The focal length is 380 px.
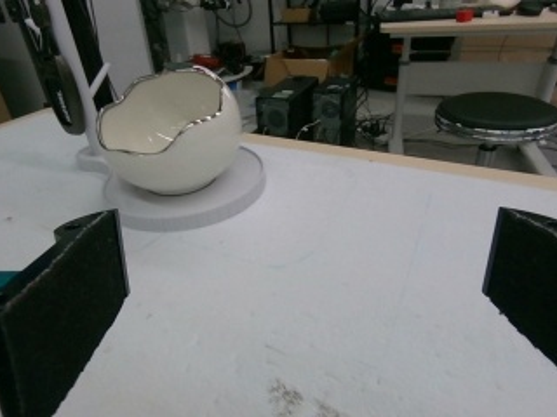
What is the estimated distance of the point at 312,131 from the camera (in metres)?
1.84

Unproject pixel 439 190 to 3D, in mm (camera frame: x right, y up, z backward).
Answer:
(154, 18, -368)

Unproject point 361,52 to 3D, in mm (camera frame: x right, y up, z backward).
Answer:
(602, 1139, -2780)

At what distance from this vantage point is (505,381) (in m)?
0.20

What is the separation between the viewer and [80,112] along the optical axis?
42.7cm

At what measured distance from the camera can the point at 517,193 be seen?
355 millimetres

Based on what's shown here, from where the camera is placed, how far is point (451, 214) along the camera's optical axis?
0.33 metres

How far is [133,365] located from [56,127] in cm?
51.9

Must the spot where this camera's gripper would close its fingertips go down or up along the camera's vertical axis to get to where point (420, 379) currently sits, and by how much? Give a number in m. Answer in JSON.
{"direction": "down", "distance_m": 0.086}

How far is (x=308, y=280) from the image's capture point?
0.897 ft

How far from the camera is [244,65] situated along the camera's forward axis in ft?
10.51

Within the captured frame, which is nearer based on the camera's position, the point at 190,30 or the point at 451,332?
the point at 451,332

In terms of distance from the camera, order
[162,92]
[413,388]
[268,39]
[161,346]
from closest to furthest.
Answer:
[413,388] < [161,346] < [162,92] < [268,39]

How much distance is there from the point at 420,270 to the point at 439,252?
27mm

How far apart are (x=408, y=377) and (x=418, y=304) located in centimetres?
5.6

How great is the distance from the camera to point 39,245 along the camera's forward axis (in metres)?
0.33

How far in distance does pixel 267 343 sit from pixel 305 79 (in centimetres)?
184.8

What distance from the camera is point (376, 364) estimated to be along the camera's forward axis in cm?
21.4

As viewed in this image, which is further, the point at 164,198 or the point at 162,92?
the point at 162,92

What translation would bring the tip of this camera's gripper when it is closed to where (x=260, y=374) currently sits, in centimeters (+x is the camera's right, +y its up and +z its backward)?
(-1.5, -8.7, -9.9)

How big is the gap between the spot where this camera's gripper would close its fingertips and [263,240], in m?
0.20

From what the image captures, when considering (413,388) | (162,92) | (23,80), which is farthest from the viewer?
(23,80)

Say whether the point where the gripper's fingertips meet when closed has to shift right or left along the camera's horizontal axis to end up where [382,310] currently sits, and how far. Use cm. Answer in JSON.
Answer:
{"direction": "right", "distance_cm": 6.2}

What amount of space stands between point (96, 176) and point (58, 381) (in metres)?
0.41

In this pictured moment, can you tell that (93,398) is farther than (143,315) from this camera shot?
No

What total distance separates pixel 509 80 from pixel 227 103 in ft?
6.09

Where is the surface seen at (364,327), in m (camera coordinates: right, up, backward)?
(0.053, -0.074, -0.236)
